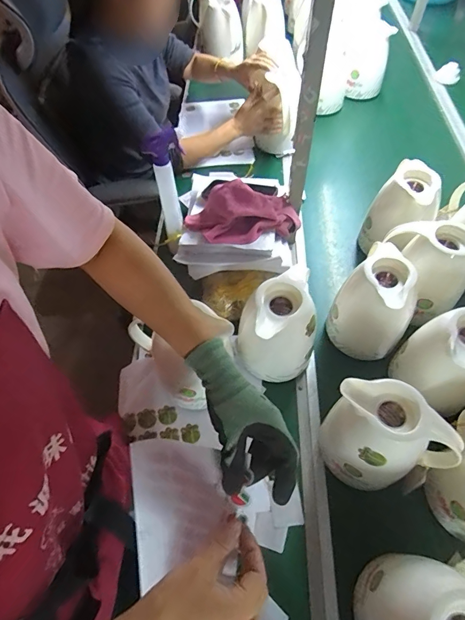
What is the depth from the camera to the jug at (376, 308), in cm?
71.3
